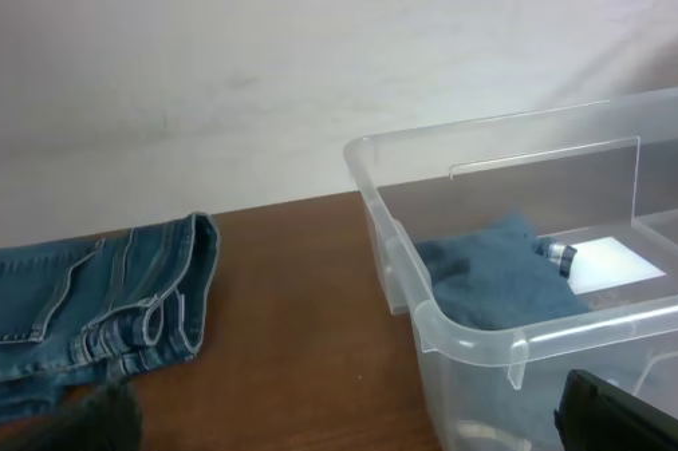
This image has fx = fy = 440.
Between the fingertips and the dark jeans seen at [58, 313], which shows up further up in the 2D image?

the dark jeans seen at [58, 313]

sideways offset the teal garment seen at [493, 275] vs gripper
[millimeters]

right 104

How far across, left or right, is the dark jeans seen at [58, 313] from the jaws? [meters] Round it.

left 0.25

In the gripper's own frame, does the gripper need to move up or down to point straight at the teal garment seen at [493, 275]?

down

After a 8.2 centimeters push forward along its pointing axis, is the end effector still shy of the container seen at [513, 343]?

no

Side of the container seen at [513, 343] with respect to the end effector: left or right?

right

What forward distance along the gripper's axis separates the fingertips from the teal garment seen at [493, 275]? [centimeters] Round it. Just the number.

21

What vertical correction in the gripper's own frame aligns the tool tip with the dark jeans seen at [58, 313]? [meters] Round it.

down 0.15

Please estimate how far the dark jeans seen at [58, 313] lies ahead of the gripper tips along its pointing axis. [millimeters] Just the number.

234

